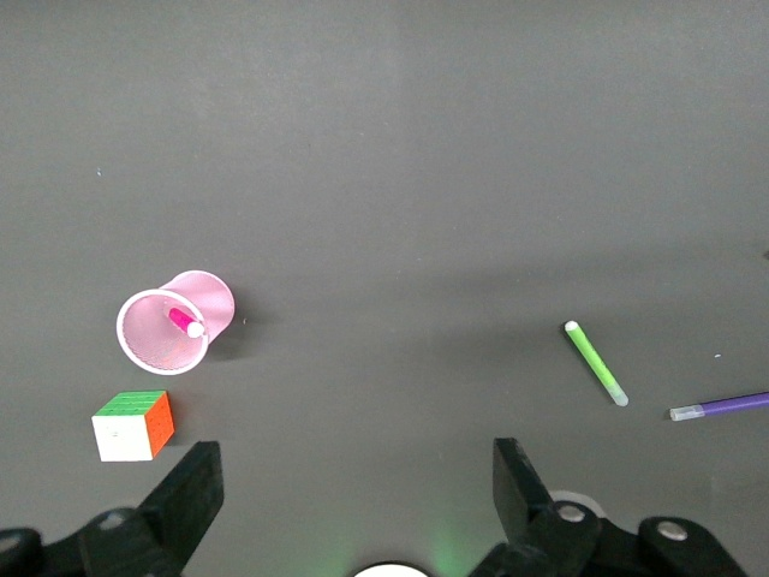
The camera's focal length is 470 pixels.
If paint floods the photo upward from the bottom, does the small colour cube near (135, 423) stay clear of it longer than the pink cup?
No
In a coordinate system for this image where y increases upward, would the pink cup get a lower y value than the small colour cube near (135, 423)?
No
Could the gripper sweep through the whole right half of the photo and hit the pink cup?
No
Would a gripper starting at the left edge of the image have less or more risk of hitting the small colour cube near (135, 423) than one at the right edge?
More
